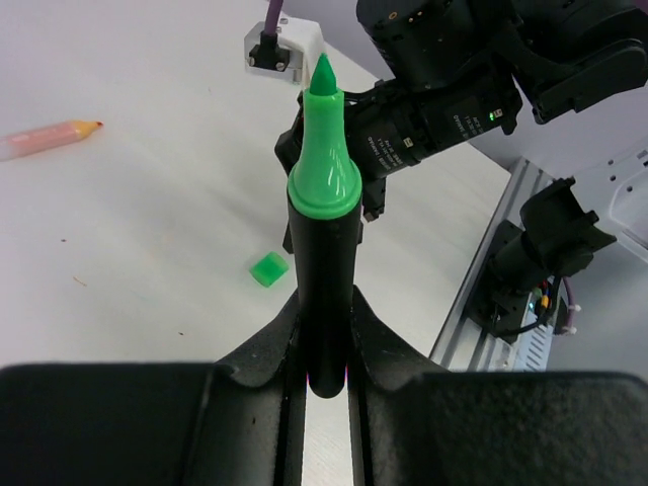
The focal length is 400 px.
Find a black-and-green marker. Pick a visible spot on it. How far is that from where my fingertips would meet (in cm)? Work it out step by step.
Where the fingertips would meet: at (325, 294), depth ≈ 14.9 cm
Black-and-green marker: at (325, 181), depth ≈ 8.1 cm
Ahead = object depth − fingertip depth = 8.1 − 14.9 = -6.8 cm
Right of the fingertips ≈ 0.1 cm
Down from the fingertips ≈ -3.1 cm
Straight-line distance = √(ahead² + right² + down²) = √((-6.8)² + 0.1² + (-3.1)²) = 7.5 cm
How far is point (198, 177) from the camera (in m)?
0.446
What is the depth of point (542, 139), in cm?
69.3
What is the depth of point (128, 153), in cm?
43.1
